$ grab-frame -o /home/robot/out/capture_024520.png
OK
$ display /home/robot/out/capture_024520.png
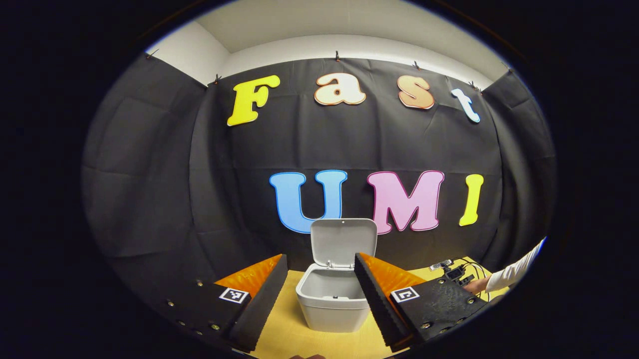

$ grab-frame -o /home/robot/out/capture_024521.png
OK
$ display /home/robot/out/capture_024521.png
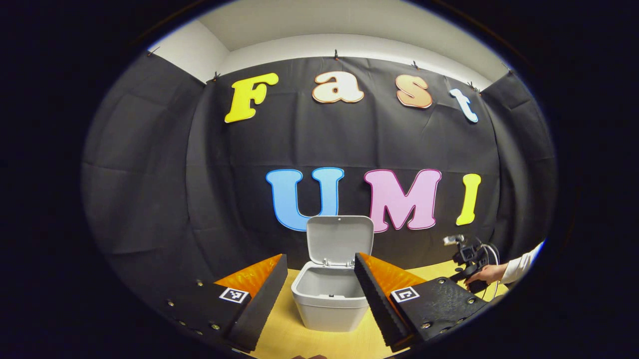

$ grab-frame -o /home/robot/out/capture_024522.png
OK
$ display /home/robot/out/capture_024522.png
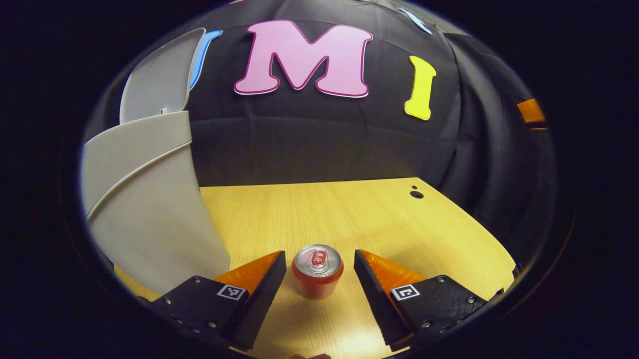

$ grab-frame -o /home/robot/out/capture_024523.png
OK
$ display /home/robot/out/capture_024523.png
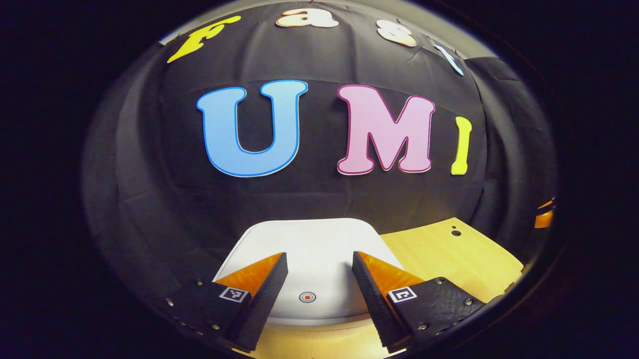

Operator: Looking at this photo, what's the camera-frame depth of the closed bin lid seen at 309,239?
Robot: The closed bin lid seen at 309,239 sits about 0.226 m away.
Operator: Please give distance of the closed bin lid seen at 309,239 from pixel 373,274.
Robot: Looks like 0.138 m.
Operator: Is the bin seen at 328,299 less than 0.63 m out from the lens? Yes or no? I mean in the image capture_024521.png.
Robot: Yes
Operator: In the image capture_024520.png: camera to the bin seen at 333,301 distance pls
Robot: Somewhere near 0.278 m.
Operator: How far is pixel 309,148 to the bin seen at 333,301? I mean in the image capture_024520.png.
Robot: approx 0.619 m
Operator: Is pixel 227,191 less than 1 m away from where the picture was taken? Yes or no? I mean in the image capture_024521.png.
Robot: Yes
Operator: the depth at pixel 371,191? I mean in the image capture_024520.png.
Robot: That's 0.630 m.
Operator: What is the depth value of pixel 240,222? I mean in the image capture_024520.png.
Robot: Pixel 240,222 sits about 0.740 m away.
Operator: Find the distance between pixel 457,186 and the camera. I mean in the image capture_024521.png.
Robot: 0.555 m.
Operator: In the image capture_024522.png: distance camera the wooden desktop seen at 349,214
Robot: The wooden desktop seen at 349,214 sits about 0.409 m away.
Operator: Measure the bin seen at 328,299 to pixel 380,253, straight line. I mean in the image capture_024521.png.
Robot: roughly 0.469 m
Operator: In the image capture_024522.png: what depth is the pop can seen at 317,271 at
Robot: Depth: 0.144 m.
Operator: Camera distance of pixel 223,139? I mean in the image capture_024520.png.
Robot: Approximately 0.700 m.
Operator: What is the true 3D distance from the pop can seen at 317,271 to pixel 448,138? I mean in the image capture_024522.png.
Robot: Just about 0.776 m.
